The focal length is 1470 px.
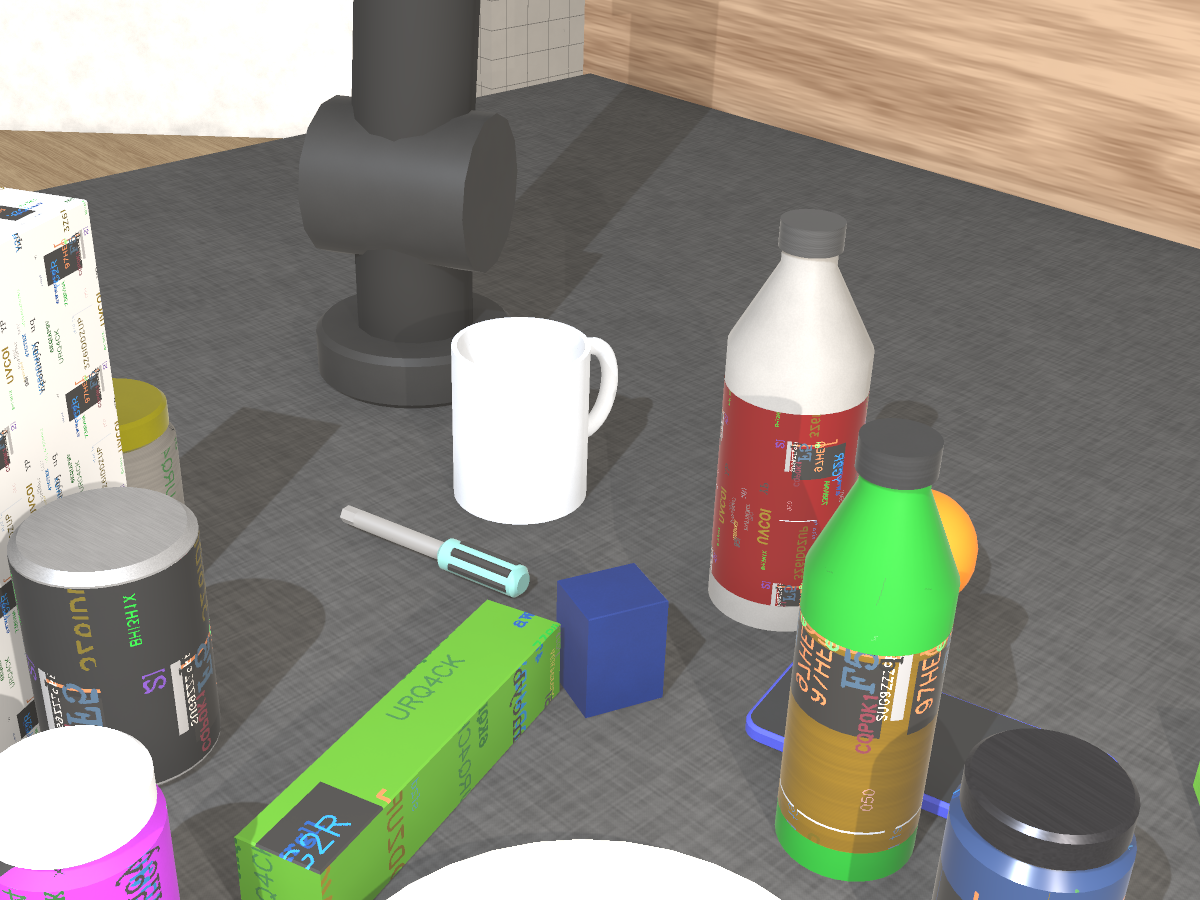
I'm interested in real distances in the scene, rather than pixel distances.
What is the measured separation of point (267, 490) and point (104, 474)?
0.186 metres

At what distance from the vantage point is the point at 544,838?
601 millimetres

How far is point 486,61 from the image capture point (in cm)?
260.6

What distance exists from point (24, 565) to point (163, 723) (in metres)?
0.087

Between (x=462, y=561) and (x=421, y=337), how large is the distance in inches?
8.99

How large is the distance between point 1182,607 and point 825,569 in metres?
0.320

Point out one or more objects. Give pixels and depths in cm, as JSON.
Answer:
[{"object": "screwdriver", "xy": [449, 554], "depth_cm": 76.1}, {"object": "bottle", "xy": [869, 663], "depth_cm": 53.5}]

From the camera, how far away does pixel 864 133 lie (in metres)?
1.454

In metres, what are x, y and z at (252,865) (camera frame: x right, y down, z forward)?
(-0.128, 0.153, 0.544)

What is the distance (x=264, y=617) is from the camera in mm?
731

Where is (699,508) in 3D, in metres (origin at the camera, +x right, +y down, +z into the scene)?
(0.057, 0.033, 0.838)

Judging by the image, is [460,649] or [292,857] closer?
[292,857]

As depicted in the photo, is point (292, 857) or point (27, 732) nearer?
point (292, 857)

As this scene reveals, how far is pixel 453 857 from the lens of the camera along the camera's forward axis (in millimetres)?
590

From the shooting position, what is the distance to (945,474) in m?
0.883

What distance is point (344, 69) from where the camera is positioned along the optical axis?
355.6cm

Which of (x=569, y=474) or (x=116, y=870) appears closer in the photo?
(x=116, y=870)

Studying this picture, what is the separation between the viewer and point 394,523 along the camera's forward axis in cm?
78.7
